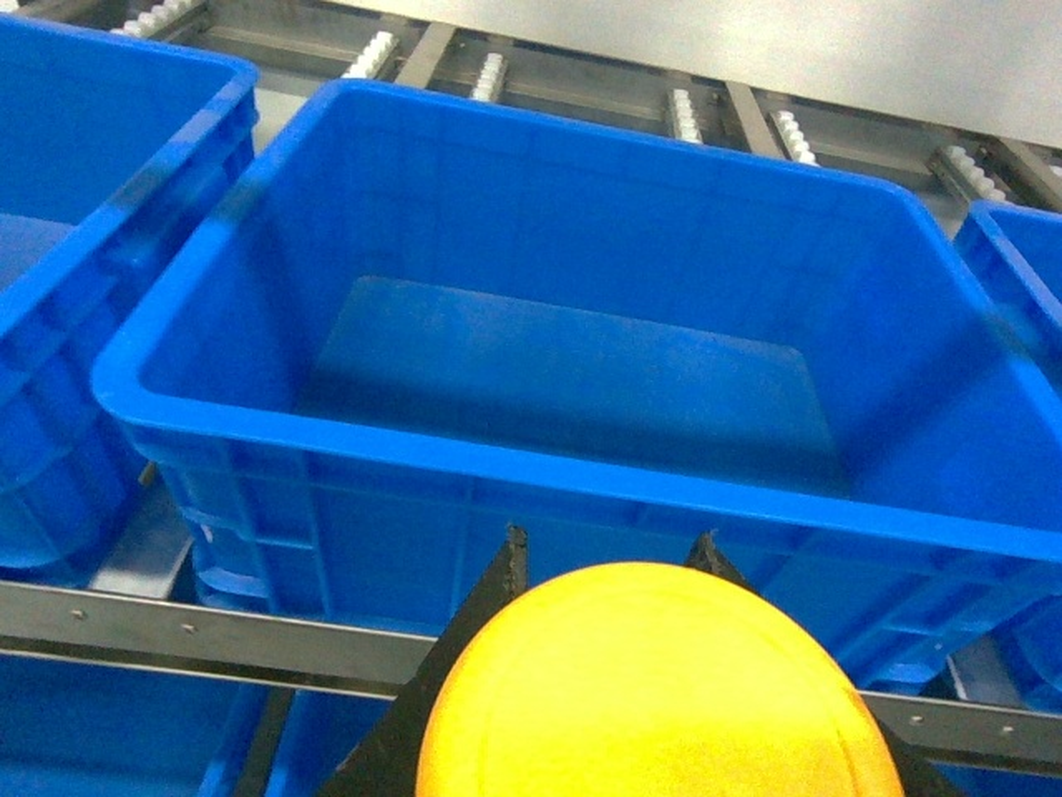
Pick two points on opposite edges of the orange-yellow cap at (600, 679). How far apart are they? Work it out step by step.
Real size ≈ 3.9 cm
Edges: (447, 679), (847, 679)
Apparent size = 847 − 447 = 400 px
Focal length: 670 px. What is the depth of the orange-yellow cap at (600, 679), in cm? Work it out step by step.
Distance from the camera = focal length × real size / apparent size = 670 × 3.9 / 400 = 6.5 cm
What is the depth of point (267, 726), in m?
0.664
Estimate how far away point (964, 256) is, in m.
0.489
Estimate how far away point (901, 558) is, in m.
0.273
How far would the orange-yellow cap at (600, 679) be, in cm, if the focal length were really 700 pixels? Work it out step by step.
Distance from the camera = focal length × real size / apparent size = 700 × 3.9 / 400 = 6.8 cm
